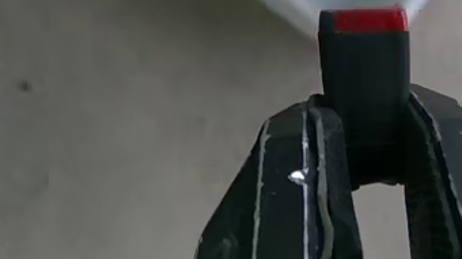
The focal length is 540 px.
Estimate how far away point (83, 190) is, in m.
0.144
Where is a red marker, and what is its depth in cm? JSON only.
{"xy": [363, 68], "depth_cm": 8.7}
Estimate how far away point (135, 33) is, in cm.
14.6
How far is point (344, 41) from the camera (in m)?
0.087
